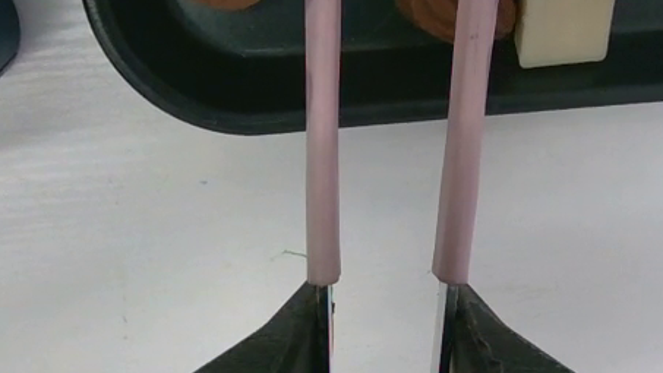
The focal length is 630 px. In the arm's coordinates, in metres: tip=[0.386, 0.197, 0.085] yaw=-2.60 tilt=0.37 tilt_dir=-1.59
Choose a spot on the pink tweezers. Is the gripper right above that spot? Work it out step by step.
Pink tweezers: at (321, 81)
Spot straight below the gripper: (341, 144)
Error right in the picture ≈ -0.012 m
Error up in the picture ≈ 0.054 m
Picture right, in the arm's axes = (cos(yaw), sin(yaw)) = (cos(-2.60), sin(-2.60)) = (-0.857, -0.516)
Picture up, in the arm's axes = (-sin(yaw), cos(yaw)) = (0.516, -0.857)
Move = error right × picture right + error up × picture up = -0.012 × (-0.857, -0.516) + 0.054 × (0.516, -0.857) = (0.038, -0.040) m
Goal = tip + move = (0.386, 0.197) + (0.038, -0.040) = (0.424, 0.157) m
Distance to move = √(0.038² + (-0.040)²) = 0.055 m
Lined up (within 0.02 m)? 0.055 ≥ 0.02, so no
